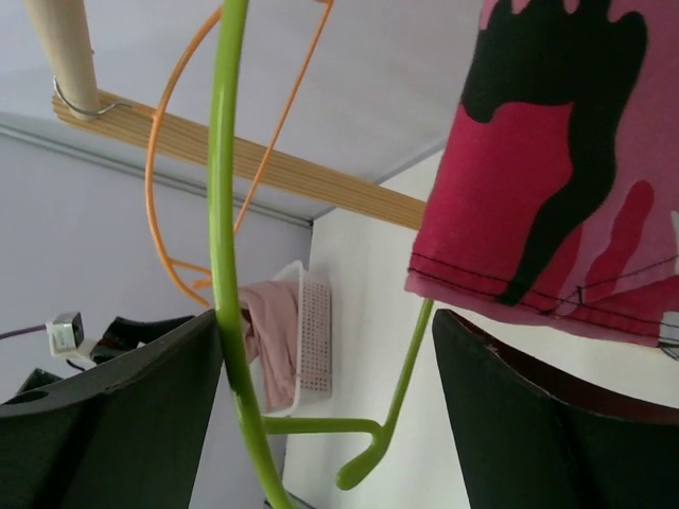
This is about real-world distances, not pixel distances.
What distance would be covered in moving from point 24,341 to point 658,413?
3.548ft

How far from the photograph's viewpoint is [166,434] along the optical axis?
0.314 feet

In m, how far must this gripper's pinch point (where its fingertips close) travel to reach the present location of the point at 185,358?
0.056

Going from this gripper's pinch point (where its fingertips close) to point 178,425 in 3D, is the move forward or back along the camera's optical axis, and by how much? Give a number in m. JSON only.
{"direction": "back", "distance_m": 0.046}

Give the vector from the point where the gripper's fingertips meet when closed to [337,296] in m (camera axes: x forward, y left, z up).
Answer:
(0.848, 0.000, -0.071)

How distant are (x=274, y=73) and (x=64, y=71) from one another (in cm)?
43.9

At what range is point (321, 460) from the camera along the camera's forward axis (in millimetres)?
888

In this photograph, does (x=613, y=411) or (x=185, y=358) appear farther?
(x=185, y=358)

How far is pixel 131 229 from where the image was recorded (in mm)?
1015

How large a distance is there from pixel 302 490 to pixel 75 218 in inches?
31.86

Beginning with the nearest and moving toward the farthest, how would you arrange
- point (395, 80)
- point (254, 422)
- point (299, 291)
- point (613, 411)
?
point (613, 411) < point (254, 422) < point (395, 80) < point (299, 291)

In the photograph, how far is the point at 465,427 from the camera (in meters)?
0.114

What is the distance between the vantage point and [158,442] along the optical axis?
92mm

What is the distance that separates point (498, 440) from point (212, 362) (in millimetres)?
85

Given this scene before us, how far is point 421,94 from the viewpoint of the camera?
0.705 metres

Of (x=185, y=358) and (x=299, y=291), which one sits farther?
(x=299, y=291)

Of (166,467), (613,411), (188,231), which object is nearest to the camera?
(613,411)

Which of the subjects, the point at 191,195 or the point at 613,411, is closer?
the point at 613,411

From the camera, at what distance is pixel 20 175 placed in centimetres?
90.9

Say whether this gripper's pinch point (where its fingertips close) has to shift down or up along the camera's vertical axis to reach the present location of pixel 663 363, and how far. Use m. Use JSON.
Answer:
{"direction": "down", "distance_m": 0.086}

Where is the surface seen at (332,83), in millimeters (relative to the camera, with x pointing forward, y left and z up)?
(694, 11, 293)

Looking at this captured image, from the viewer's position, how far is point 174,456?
0.101m

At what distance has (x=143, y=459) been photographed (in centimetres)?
8.5

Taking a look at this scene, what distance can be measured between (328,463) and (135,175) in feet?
2.710

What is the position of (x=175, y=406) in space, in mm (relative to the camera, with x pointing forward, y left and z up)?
(101, 40, -36)

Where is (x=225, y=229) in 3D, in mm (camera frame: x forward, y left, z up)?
(124, 34, 9)

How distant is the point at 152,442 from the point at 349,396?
810 mm
